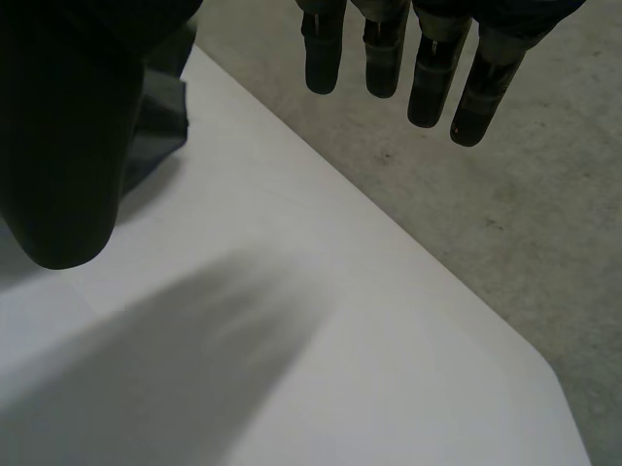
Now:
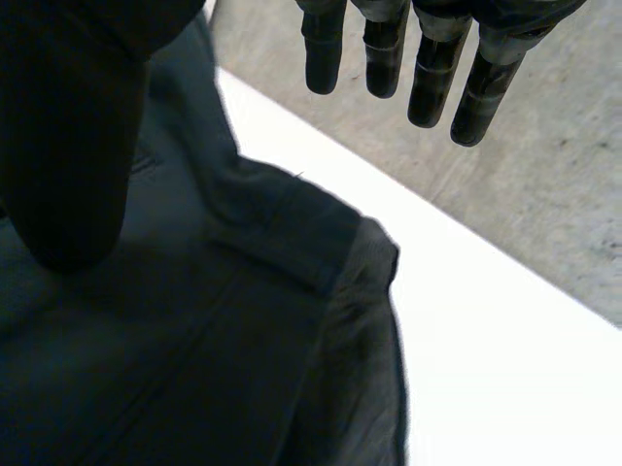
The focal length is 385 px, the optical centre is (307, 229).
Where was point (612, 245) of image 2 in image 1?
[386, 155]
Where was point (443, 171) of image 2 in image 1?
[286, 90]
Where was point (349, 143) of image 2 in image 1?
[215, 56]
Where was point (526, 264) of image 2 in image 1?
[335, 166]
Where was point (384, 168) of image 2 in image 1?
[242, 82]
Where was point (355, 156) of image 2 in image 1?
[219, 68]
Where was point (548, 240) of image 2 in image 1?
[350, 149]
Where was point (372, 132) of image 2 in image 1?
[235, 49]
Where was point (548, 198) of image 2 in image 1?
[353, 118]
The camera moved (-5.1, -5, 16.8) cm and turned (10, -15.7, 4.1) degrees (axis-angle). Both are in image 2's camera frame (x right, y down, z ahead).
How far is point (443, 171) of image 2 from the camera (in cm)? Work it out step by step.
Match in image 1: (286, 90)
Lens distortion: small
Without the rotation = (286, 90) rotated by (-10, 15.7, -4.1) degrees = (384, 159)
Shift in x = 384 − 443 = -59 px
Pixels from centre = 384 − 307 = 77 px
Depth = (focal length × move right − pixels from centre × move ahead) ÷ shift = (385 × (-5.1) − 77 × 16.8) ÷ (-59) = (-1963.5 − 1293.6) ÷ (-59) = -3257.1 ÷ (-59) = 55.2 cm
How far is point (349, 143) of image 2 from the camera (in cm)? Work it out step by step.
Match in image 1: (215, 56)
Lens distortion: small
Without the rotation = (215, 56) rotated by (-10, 15.7, -4.1) degrees = (316, 138)
Shift in x = 316 − 349 = -33 px
Pixels from centre = 316 − 307 = 9 px
Depth = (focal length × move right − pixels from centre × move ahead) ÷ shift = (385 × (-5.1) − 9 × 16.8) ÷ (-33) = (-1963.5 − 151.2) ÷ (-33) = -2114.7 ÷ (-33) = 64.1 cm
